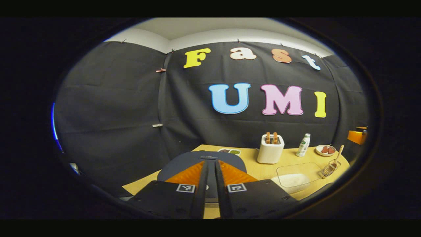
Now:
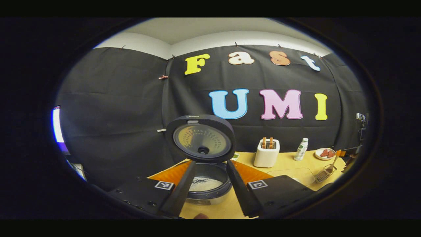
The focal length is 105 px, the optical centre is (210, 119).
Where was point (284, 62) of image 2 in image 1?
[285, 60]
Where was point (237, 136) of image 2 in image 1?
[238, 132]
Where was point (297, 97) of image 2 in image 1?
[298, 93]
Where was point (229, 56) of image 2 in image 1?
[231, 51]
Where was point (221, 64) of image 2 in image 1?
[222, 59]
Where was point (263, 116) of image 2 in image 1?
[264, 111]
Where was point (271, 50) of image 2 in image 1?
[273, 48]
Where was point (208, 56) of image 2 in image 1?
[209, 50]
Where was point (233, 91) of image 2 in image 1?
[234, 85]
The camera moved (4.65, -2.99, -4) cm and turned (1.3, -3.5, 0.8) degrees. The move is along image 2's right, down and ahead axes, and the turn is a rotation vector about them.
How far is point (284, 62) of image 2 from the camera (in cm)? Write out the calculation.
In image 1: (285, 60)
Lens distortion: too large to triangulate
Estimated depth ≈ 58.9 cm
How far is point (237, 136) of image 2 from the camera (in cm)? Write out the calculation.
In image 1: (238, 132)
Lens distortion: small
Corrected for the turn = (238, 132) rotated by (-1.3, 3.5, -0.8) degrees = (245, 134)
Parallax in x = 245 - 237 = 8 px, too small to triangulate
Estimated depth ≈ 83.2 cm
